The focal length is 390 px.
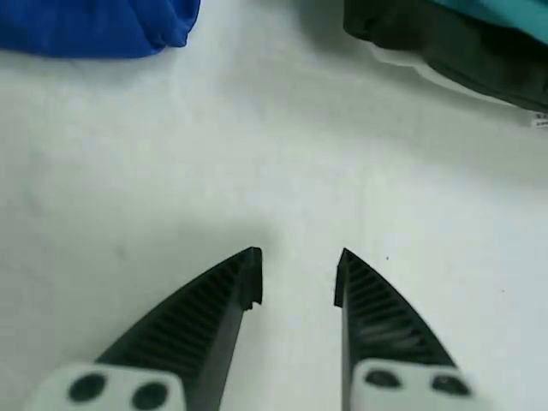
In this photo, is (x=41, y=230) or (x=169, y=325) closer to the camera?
(x=169, y=325)

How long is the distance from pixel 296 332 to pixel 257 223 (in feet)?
0.146

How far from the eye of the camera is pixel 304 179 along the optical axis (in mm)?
161

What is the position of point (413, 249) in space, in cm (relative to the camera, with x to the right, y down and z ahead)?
(5.6, 1.9, 16.6)

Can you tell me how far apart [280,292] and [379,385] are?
3.09 inches

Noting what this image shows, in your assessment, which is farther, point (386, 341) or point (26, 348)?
point (26, 348)

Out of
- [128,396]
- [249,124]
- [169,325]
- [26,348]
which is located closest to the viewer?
[128,396]

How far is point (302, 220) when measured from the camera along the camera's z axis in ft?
0.515

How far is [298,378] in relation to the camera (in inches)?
5.70

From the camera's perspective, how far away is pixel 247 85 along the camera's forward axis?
16.3cm

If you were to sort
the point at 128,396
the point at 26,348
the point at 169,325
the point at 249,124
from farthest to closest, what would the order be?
1. the point at 249,124
2. the point at 26,348
3. the point at 169,325
4. the point at 128,396

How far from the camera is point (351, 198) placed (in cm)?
16.4

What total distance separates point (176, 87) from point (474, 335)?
0.161 metres

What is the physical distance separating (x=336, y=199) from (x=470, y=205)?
64 millimetres

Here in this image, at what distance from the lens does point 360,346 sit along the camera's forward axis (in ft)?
0.286

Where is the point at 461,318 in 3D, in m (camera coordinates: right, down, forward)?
(0.076, 0.048, 0.165)

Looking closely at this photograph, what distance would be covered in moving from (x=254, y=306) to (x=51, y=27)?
12.7cm

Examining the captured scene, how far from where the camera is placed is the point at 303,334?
0.486 feet

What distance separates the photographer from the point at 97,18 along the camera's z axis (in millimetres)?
142

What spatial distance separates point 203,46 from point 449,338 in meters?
0.159

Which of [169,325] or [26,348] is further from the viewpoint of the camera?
[26,348]

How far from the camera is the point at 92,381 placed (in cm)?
7.3

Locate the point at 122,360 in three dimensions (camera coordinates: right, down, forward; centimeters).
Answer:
(-3.4, 3.3, 8.2)
